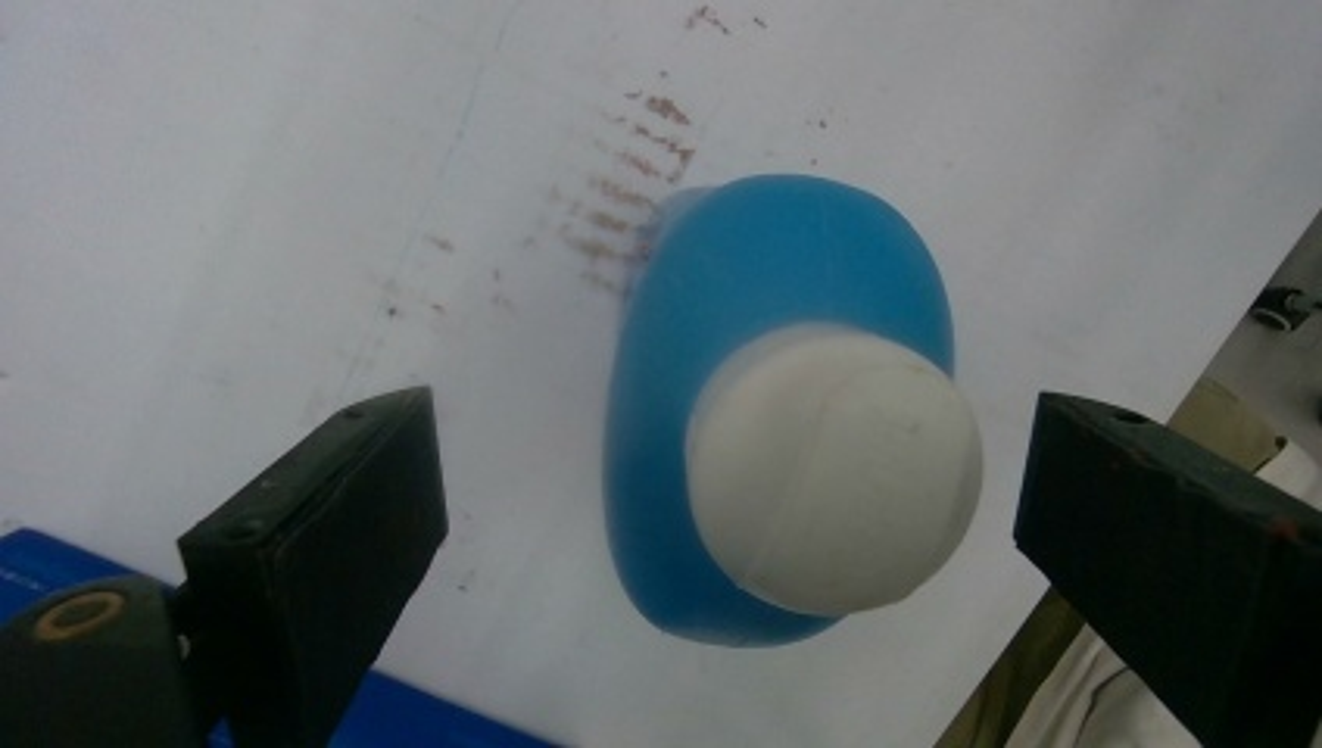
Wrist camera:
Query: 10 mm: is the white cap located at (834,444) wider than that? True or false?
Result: true
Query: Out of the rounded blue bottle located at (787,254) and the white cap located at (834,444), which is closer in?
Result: the white cap
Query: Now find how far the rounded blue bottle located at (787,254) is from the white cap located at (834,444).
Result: around 34 mm
